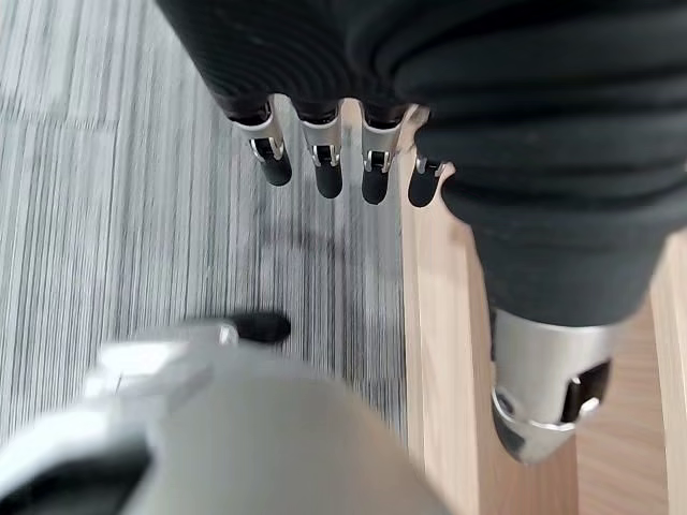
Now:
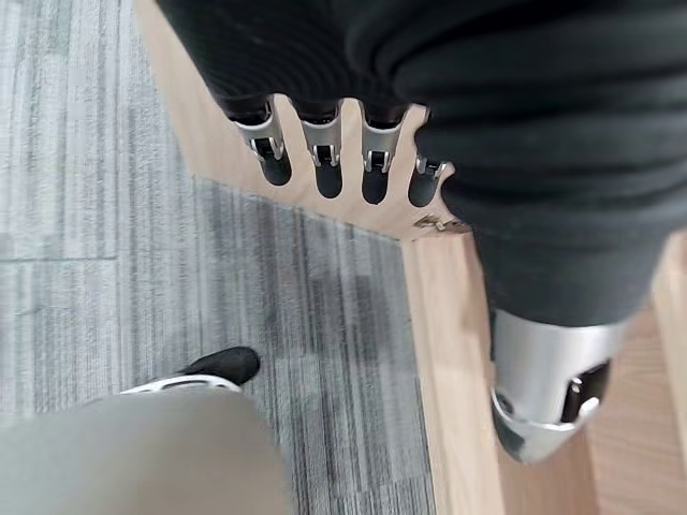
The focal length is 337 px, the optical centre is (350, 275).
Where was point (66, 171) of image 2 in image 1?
[79, 42]
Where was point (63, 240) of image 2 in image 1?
[69, 102]
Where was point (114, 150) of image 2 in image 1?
[125, 30]
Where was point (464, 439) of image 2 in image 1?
[437, 346]
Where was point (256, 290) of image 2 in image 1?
[246, 179]
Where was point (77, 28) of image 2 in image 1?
out of view
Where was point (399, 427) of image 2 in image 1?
[376, 334]
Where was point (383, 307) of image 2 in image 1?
[372, 219]
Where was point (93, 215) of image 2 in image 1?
[99, 84]
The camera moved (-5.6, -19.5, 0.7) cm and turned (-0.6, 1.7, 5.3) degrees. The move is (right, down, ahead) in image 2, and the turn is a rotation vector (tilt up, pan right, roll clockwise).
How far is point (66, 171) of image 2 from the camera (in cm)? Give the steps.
Match in image 1: (79, 42)
Lens distortion: small
With the camera's turn undone = (79, 42) rotated by (0.6, -1.7, -5.3) degrees = (39, 58)
Shift in y = 58 - 171 = -113 px
Pixels from centre = 58 - 275 = -217 px
Depth = (focal length × move down - pixels from centre × move ahead) / shift = (337 × (-19.5) - (-217) × 0.7) / (-113) = (-6571.5 - (-151.9)) / (-113) = -6419.6 / (-113) = 56.8 cm
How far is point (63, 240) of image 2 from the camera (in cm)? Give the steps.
Match in image 1: (69, 102)
Lens distortion: small
With the camera's turn undone = (69, 102) rotated by (0.6, -1.7, -5.3) degrees = (34, 121)
Shift in y = 121 - 240 = -119 px
Pixels from centre = 121 - 275 = -154 px
Depth = (focal length × move down - pixels from centre × move ahead) / shift = (337 × (-19.5) - (-154) × 0.7) / (-119) = (-6571.5 - (-107.8)) / (-119) = -6463.7 / (-119) = 54.3 cm
